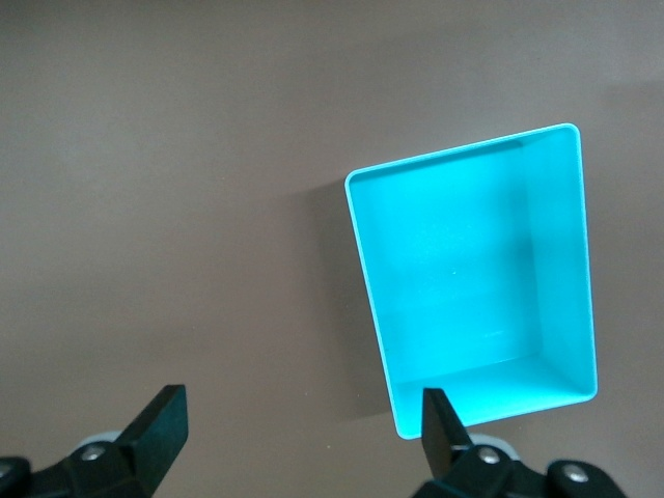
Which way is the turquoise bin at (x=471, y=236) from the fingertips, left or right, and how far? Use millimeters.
192 right
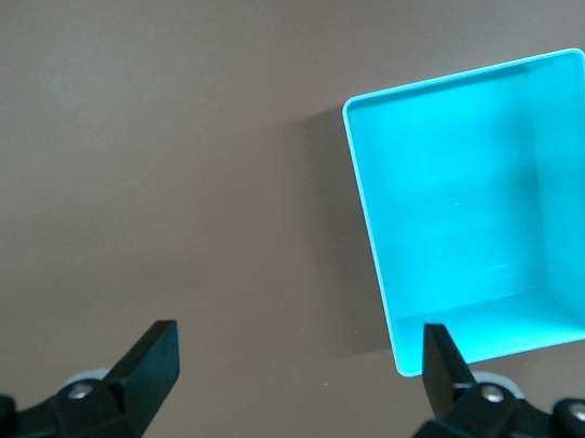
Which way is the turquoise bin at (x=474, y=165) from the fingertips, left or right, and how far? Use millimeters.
192 right
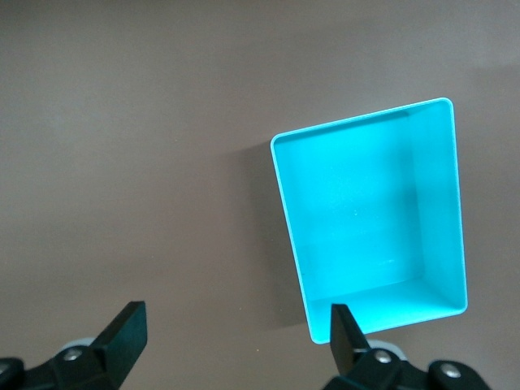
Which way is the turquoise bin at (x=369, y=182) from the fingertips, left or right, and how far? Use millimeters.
193 right
